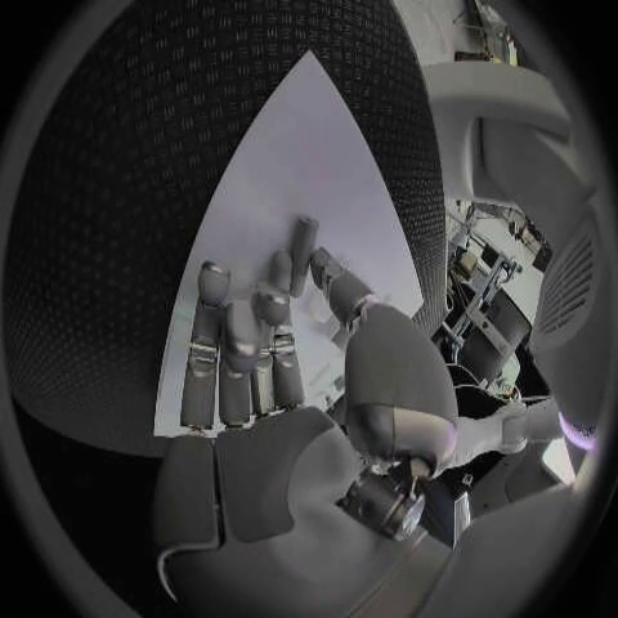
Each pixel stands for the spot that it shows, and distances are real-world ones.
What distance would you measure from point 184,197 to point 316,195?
8.8 cm

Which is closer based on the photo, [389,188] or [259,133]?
[259,133]

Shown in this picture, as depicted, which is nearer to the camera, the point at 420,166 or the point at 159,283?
the point at 159,283

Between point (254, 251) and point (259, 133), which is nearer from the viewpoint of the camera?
point (259, 133)

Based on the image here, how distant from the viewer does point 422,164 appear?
0.13m

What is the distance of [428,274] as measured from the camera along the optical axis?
0.899 ft

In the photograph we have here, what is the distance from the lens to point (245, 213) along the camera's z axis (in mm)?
100

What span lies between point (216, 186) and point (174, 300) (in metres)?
0.07

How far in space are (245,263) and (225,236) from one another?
0.02 metres

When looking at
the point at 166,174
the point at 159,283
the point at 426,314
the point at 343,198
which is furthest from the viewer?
the point at 426,314

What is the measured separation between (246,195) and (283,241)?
3.9 cm

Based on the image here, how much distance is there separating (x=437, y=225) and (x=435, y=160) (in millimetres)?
91

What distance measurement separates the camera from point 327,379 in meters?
0.30

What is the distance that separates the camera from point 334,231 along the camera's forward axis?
13.6 cm

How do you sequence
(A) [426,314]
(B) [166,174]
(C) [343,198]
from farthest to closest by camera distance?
(A) [426,314] > (C) [343,198] > (B) [166,174]

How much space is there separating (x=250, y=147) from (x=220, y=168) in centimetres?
2.0

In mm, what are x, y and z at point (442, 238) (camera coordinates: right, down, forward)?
(238, -95, 232)

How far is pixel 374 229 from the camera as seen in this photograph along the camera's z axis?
0.15m

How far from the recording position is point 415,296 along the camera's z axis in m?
0.28

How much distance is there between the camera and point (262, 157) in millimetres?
86

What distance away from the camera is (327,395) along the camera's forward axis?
0.35m

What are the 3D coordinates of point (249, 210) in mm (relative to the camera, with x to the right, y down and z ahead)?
(-35, -50, 100)

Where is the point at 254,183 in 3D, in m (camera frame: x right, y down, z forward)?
(-0.030, -0.061, 0.092)
